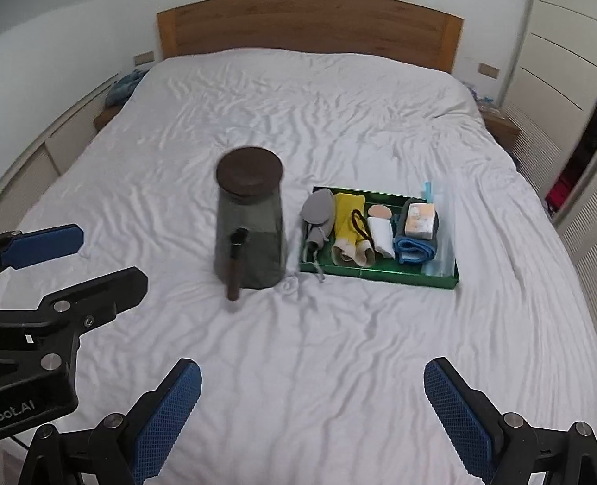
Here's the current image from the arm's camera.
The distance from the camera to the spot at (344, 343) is 386 millimeters.
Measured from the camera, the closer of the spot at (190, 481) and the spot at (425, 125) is the spot at (190, 481).
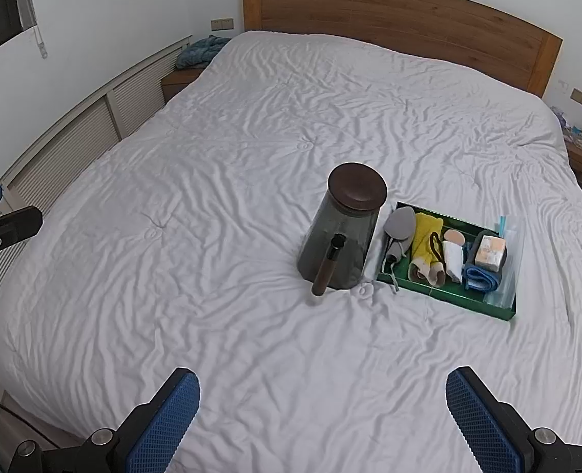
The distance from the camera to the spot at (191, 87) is 1248 millimeters.
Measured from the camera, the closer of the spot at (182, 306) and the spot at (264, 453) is the spot at (264, 453).
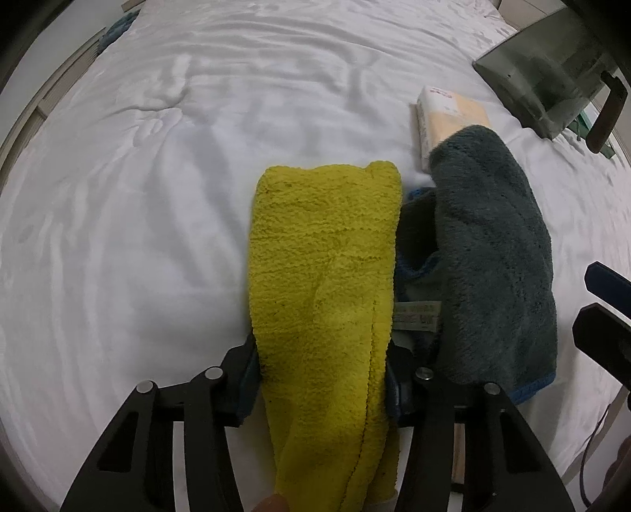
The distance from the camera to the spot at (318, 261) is 93 millimeters.
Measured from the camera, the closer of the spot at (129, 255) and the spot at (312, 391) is the spot at (312, 391).
